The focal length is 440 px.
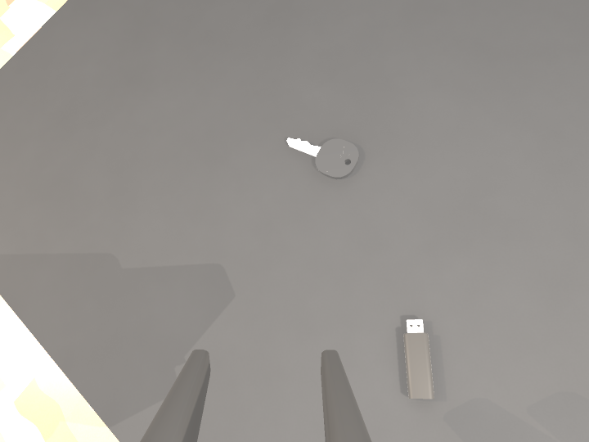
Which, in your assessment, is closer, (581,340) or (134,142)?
(581,340)

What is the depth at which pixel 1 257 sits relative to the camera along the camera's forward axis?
0.308 meters

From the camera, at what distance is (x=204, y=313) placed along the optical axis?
10.22 inches

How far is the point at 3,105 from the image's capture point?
0.362m

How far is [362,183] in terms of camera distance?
26.5 cm

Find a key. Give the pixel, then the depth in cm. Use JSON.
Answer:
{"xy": [330, 156], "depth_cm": 27.3}

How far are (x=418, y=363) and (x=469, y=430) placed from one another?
37 millimetres

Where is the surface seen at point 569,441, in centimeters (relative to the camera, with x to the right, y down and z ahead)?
(12.4, 9.9, 19.9)

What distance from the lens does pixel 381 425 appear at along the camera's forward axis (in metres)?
0.218

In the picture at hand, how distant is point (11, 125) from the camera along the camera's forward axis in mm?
352

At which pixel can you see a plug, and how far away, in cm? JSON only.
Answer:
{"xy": [418, 361], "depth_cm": 21.9}

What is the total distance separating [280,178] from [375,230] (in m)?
0.069

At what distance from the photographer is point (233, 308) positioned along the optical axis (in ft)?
0.841

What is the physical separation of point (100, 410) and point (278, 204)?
158mm

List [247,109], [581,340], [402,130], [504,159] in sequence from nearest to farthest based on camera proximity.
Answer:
1. [581,340]
2. [504,159]
3. [402,130]
4. [247,109]

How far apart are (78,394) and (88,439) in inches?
1.02

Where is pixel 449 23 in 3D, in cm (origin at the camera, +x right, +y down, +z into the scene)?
(10.2, -13.0, 29.0)

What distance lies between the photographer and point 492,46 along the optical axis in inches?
10.91

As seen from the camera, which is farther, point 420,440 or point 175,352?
point 175,352
